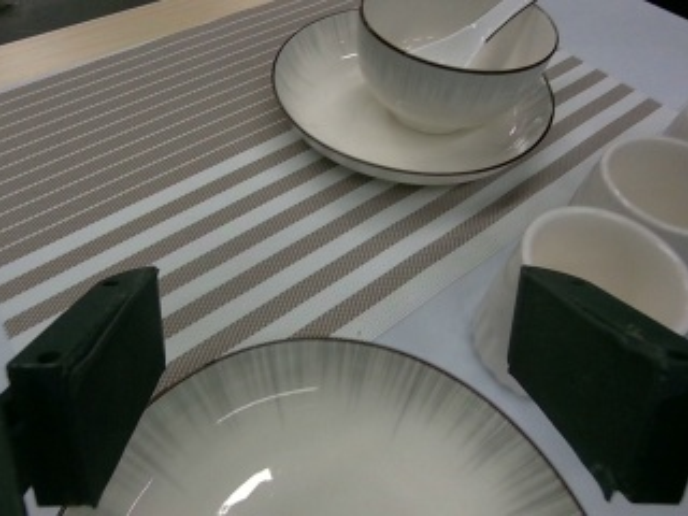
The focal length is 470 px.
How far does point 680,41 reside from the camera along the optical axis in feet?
1.41

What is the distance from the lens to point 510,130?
0.32m

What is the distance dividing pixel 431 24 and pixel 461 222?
5.65 inches

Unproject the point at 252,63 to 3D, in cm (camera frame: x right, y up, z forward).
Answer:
(-7.2, 15.3, 35.9)

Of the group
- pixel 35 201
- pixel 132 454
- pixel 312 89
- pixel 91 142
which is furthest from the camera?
pixel 312 89

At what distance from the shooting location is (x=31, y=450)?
2.32 inches

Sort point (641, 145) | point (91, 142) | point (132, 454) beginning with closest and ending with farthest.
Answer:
point (132, 454), point (641, 145), point (91, 142)

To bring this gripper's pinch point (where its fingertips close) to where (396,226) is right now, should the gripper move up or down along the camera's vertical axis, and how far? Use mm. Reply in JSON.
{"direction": "up", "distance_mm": 25}

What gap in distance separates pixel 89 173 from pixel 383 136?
19.1 centimetres

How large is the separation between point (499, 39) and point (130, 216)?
0.26 meters

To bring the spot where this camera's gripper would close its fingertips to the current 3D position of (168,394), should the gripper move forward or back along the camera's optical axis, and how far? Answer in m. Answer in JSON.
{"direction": "forward", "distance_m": 0.052}

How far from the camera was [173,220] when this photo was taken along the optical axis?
263 mm

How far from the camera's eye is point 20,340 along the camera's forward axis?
0.690 feet

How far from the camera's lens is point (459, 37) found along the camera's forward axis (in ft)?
1.01

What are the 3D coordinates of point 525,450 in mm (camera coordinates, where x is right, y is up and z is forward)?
(65, -69, 174)

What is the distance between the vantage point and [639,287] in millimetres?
202

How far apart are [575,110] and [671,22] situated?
18.8cm

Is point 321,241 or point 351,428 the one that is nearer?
point 351,428

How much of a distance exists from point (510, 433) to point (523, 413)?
0.05m

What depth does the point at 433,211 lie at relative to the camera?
28.7 centimetres

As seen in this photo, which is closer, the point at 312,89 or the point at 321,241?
the point at 321,241

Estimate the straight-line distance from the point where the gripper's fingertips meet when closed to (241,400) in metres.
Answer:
0.09

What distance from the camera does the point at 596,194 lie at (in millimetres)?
223

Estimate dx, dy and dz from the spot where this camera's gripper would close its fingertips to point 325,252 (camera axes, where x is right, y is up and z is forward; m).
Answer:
(-0.010, 0.009, 0.148)

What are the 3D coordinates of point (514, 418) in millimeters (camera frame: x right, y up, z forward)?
(77, -73, 220)

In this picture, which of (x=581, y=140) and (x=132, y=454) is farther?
(x=581, y=140)

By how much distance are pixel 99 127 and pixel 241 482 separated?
0.816 ft
